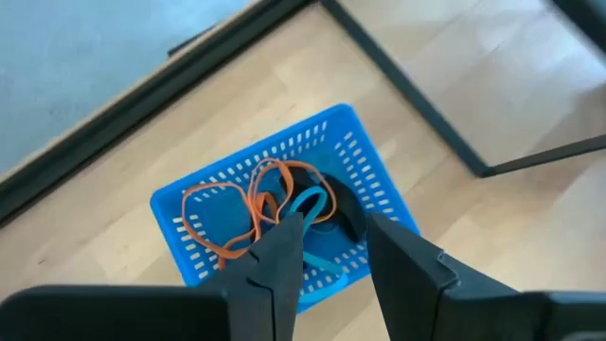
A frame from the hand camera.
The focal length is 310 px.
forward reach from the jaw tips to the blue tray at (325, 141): 161 mm
